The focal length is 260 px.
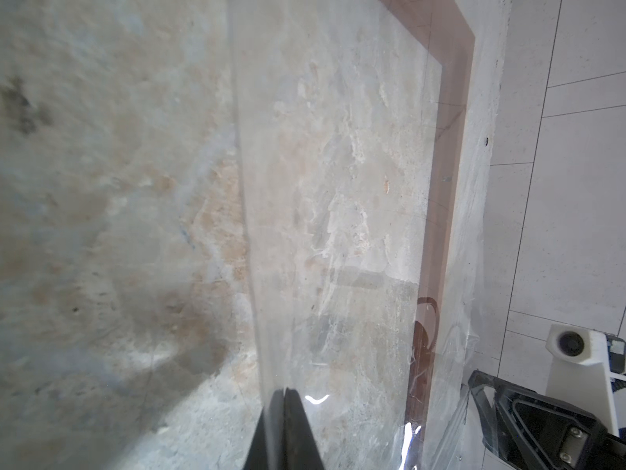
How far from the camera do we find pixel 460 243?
1.197 feet

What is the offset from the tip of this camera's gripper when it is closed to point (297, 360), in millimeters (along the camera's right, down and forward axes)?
(5, 4, 39)

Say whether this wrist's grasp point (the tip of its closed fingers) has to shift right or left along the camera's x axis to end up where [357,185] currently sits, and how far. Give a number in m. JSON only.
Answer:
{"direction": "right", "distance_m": 0.038}

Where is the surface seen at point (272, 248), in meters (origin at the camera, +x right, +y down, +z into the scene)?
(-0.018, 0.006, 0.111)

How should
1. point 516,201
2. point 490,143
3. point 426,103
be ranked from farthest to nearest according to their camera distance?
point 516,201, point 490,143, point 426,103

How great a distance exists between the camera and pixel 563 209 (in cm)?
45.3

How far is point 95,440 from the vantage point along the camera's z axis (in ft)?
0.214

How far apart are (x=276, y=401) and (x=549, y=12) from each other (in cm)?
59.3

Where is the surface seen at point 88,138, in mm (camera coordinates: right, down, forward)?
(-56, -23, 59)

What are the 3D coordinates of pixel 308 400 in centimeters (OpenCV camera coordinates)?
(-0.3, 8.5, 14.1)

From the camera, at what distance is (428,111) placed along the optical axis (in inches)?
8.88

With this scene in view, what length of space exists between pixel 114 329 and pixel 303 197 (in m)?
0.086

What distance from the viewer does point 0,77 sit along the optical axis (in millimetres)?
47

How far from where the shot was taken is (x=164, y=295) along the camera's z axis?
3.04 inches

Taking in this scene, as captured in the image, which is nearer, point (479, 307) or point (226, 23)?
point (226, 23)

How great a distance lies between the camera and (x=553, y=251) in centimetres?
46.7

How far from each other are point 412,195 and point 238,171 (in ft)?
0.545

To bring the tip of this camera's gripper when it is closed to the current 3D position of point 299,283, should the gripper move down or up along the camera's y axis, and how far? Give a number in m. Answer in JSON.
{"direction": "up", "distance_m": 0.033}

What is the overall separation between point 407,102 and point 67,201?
200mm

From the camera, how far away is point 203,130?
0.082 metres

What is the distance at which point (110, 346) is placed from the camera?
0.066m

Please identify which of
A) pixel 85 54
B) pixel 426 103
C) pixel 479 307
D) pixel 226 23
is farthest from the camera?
pixel 479 307

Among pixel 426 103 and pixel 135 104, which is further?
pixel 426 103

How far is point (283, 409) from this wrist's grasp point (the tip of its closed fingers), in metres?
0.015

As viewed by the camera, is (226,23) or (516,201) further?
(516,201)

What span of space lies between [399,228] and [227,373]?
0.158 m

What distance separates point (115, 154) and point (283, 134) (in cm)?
6.3
